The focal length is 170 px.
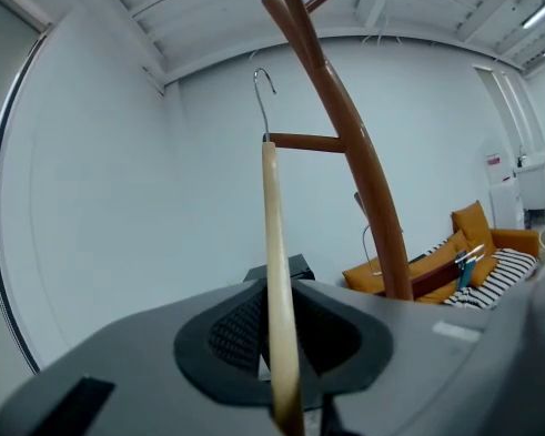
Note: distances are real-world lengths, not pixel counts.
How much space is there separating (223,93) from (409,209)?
1781mm

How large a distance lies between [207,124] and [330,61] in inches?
48.06

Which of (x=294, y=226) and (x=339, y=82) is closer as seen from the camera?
(x=339, y=82)

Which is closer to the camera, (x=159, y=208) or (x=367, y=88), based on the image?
(x=159, y=208)

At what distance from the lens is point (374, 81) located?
104.9 cm

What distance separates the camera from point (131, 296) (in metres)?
0.538

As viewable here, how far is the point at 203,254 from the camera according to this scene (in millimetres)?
1224

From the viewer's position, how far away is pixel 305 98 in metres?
1.100

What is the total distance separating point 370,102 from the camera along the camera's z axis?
1.071m

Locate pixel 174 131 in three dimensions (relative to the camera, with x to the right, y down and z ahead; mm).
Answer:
(-803, -689, 1139)

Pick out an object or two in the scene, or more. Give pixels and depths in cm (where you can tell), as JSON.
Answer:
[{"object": "short horizontal peg", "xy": [305, 144], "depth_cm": 16.9}, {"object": "tall reddish-brown wooden coat stand", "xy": [359, 170], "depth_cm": 15.2}, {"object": "pale wooden clothes hanger", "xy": [271, 249]}]

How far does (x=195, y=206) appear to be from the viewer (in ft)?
3.953

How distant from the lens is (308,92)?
1.095 metres

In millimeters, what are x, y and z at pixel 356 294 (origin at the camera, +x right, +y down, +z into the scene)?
(45, 42, 82)

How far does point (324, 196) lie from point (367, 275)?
0.611 metres

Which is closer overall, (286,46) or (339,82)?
(339,82)

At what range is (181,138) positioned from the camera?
45.15 inches

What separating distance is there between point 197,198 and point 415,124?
1.951 metres
